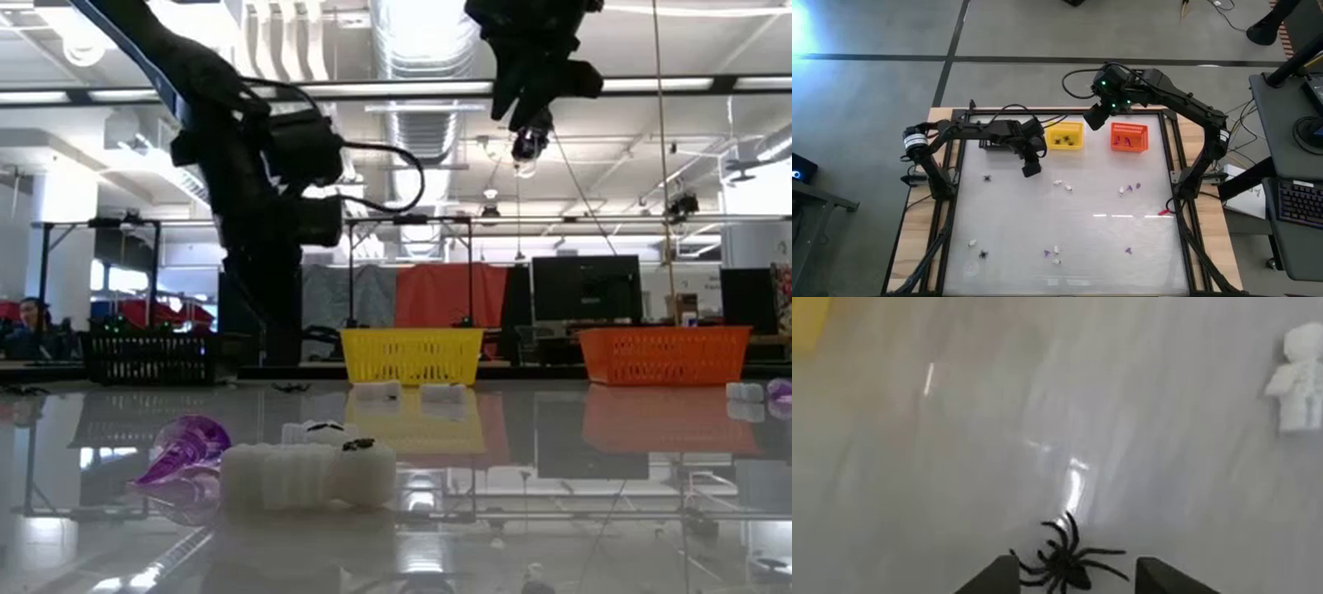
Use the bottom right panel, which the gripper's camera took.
**Of the two, point (1266, 444) and point (834, 570), which one is farther back? Reply in plain English.**
Between point (1266, 444) and point (834, 570), the more distant from the lens is point (1266, 444).

**Estimate the camera's range to the black spider @ (1066, 565). Reply in plain English.**
The camera's distance to the black spider @ (1066, 565) comes out to 14.4 cm.

**Do you think point (1307, 369) or the bench @ (851, 519) is closer to the camera? Reply in plain English.**
Between point (1307, 369) and the bench @ (851, 519), the lens is nearest to the bench @ (851, 519).

**what depth is point (886, 357) at
Reply in plain English.**
Relative to the camera, point (886, 357) sits at a depth of 14.1 cm.

**Point (1266, 444) to point (949, 575), how far? Reply in plain English.**
The straight-line distance between point (1266, 444) and point (949, 575) is 11.0 cm.

**Can you measure the bench @ (851, 519) to the black spider @ (1066, 565)? Reply in plain English.**
The 3D distance between the bench @ (851, 519) and the black spider @ (1066, 565) comes to 6.4 cm.

**Please tell me the depth of point (949, 575) as seen from the camera. Reply in plain English.**
From the lens, point (949, 575) is about 13.8 cm away.

